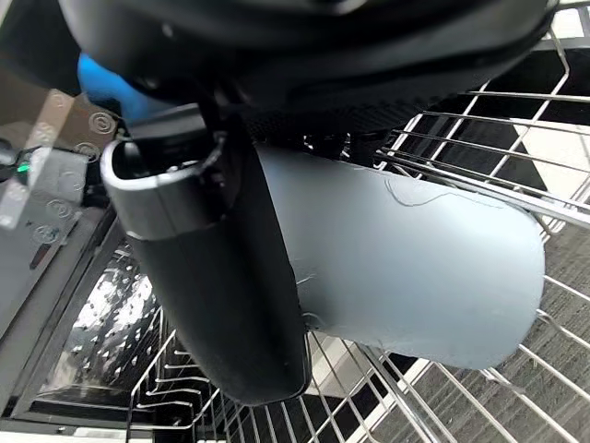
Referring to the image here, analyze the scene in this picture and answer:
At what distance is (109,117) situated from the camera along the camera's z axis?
0.611 feet

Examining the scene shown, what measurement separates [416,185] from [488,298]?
4.4cm

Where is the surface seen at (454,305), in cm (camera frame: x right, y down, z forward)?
(5.3, 2.4, 9.2)

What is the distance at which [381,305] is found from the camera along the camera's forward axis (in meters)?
0.093

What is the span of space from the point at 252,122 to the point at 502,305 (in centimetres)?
9.7

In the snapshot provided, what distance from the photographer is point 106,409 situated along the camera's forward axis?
1.023 feet

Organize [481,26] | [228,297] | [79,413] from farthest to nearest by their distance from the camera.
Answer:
[79,413], [228,297], [481,26]

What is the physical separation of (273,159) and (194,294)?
0.054 m

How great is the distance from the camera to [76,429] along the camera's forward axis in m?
0.299

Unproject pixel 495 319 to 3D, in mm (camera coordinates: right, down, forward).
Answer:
(68, 30, 93)

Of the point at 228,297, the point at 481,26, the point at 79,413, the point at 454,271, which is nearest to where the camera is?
the point at 481,26

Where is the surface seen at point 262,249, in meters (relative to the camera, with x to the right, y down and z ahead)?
(-0.007, 0.004, 0.064)

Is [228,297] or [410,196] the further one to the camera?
[410,196]

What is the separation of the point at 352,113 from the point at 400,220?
0.038 meters

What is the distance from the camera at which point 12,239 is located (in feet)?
0.660

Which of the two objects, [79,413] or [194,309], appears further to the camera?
[79,413]

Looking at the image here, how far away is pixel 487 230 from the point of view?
0.298ft

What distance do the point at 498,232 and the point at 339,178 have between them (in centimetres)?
5.5

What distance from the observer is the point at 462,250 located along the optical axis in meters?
0.089

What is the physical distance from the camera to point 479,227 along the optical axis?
91 mm

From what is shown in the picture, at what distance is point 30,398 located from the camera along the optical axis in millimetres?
260

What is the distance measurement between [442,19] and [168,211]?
2.21 inches

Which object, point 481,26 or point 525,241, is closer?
point 481,26
